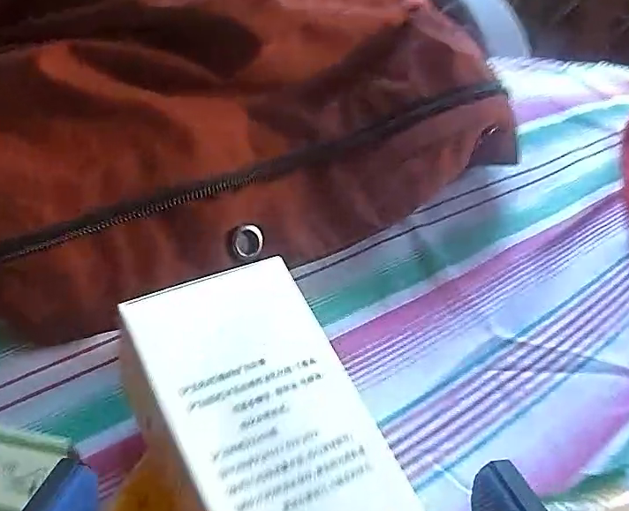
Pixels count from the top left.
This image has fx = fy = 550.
Range to the box at (279, 447), in m?
0.125
Is pixel (25, 85) more remote from the camera than pixel (600, 311)?
No.
Straight-line distance, pixel (579, 353) to the box at (279, 447), in m?
0.188
